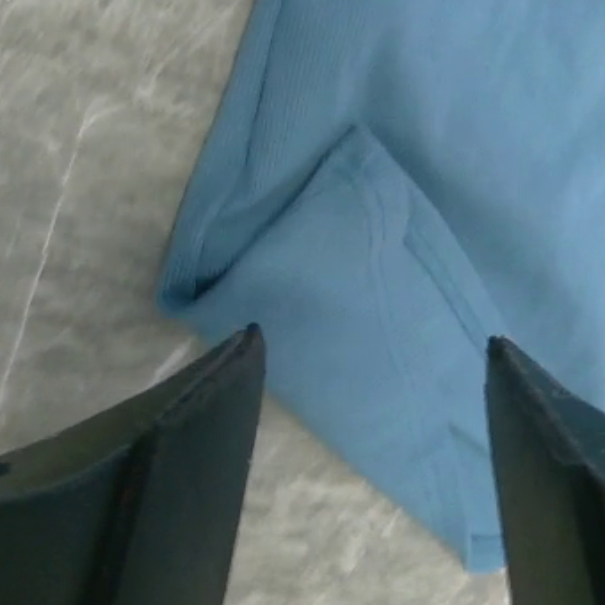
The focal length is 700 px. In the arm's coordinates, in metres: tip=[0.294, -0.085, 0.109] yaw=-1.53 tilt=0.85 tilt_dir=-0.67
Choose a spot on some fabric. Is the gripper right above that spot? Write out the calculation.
Fabric: pixel (536, 70)
Going straight down, the gripper lands at: (207, 253)
Error right in the image ≈ 0.140 m
Error up in the image ≈ 0.057 m
Image right, in the arm's axes = (cos(yaw), sin(yaw)) = (cos(-1.53), sin(-1.53)) = (0.041, -0.999)
Image up, in the arm's axes = (-sin(yaw), cos(yaw)) = (0.999, 0.041)
Move = error right × image right + error up × image up = 0.140 × (0.041, -0.999) + 0.057 × (0.999, 0.041) = (0.063, -0.138) m
Goal = tip + move = (0.294, -0.085) + (0.063, -0.138) = (0.357, -0.223) m
Length of the move = √(0.063² + (-0.138)²) = 0.152 m
Lined up (within 0.02 m)? 0.152 ≥ 0.02, so no
